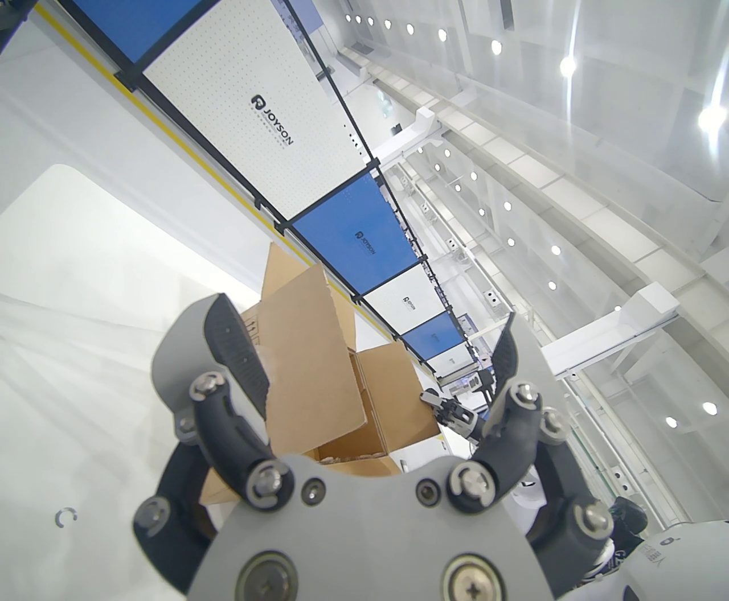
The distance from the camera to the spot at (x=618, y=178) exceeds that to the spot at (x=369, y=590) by 674 cm.
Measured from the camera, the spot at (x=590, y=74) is 576 cm away.
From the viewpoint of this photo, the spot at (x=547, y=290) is 940 cm away.
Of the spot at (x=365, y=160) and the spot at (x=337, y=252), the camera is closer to the spot at (x=365, y=160).
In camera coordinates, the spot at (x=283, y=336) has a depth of 37 cm.
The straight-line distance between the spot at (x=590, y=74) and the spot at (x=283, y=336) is 925 cm.
